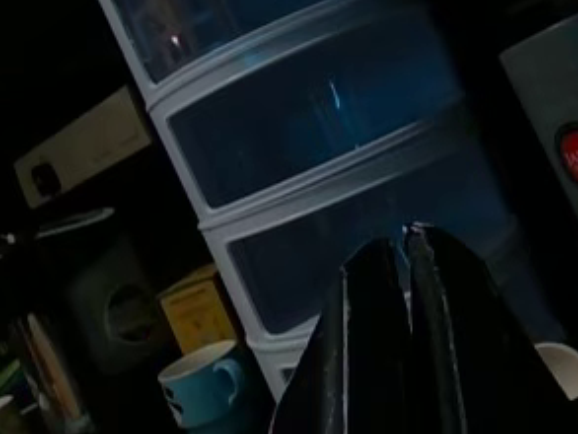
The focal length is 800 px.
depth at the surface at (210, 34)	54.6 centimetres
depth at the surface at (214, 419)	77.3 centimetres
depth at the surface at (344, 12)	52.2 centimetres
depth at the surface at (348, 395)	7.7 centimetres
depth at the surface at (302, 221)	60.1 centimetres
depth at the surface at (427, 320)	8.2 centimetres
